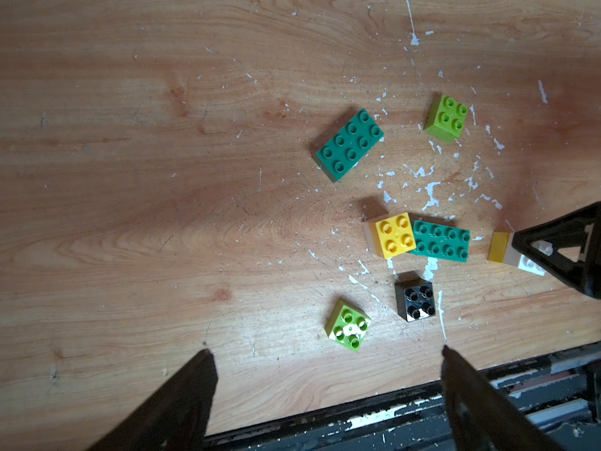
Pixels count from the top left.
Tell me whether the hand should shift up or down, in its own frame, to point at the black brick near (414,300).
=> down
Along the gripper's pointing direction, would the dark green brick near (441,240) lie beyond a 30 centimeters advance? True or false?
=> false
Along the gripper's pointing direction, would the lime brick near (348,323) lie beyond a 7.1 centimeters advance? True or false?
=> true
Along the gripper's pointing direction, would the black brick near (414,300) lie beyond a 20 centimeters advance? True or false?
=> false
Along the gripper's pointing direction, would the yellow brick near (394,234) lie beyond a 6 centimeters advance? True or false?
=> true
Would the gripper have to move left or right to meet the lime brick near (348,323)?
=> right
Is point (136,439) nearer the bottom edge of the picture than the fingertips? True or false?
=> true
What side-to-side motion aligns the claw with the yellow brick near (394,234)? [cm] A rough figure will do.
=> right: 6 centimeters
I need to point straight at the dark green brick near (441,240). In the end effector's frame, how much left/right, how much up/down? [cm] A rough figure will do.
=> right: 12 centimeters, down: 4 centimeters
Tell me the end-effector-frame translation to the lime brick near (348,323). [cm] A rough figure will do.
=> right: 2 centimeters, down: 9 centimeters, forward: 10 centimeters
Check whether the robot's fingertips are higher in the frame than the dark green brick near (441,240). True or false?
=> false
